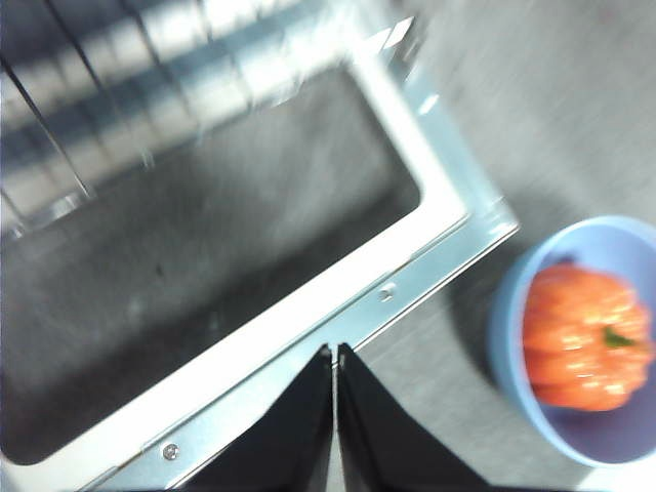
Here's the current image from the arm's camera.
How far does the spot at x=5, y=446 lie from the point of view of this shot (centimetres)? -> Approximately 21.6 centimetres.
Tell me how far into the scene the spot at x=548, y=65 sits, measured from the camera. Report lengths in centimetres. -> Looks like 33.8 centimetres.
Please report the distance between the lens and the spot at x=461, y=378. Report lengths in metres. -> Close to 0.292 metres.
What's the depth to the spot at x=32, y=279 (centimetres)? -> It's roughly 22.6 centimetres from the lens.
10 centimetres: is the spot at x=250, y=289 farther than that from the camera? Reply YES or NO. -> YES
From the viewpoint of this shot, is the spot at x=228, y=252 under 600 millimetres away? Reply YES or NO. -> YES
